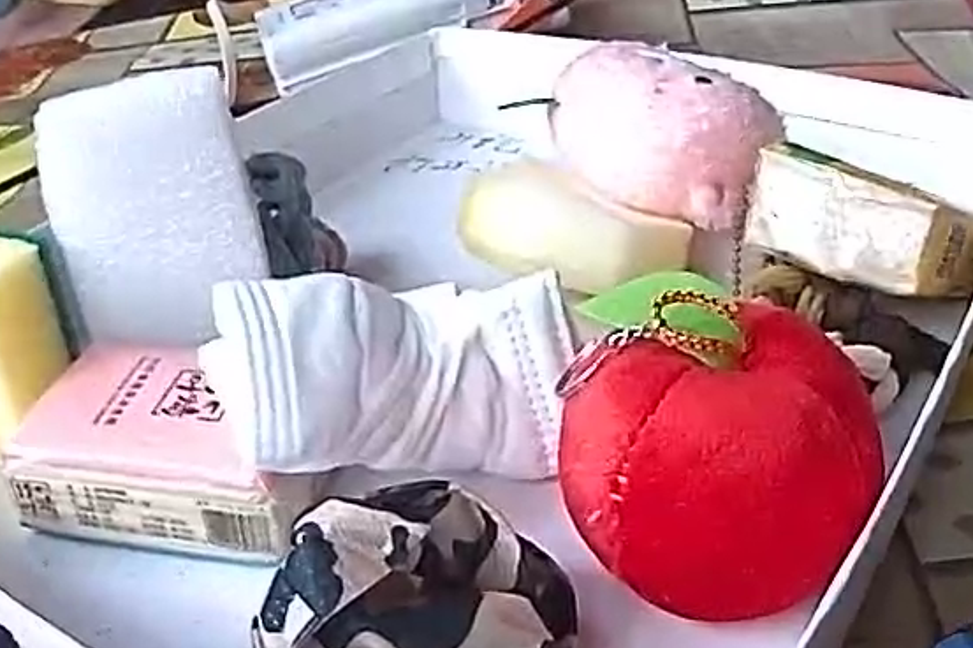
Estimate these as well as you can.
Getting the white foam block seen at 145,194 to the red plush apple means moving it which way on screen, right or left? right
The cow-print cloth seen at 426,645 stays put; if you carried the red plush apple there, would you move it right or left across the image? left
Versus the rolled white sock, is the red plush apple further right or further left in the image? right
